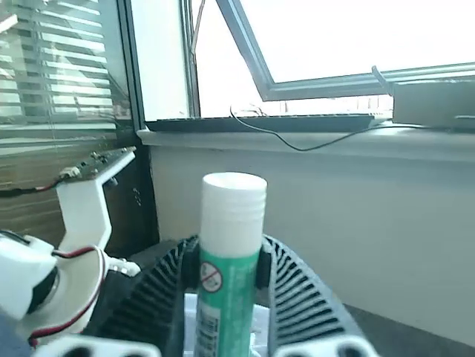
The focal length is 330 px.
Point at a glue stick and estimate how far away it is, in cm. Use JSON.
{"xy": [233, 201], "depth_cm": 10.4}
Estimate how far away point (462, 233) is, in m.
0.406
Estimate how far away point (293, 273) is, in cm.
10.3
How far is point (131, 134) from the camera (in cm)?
74.0
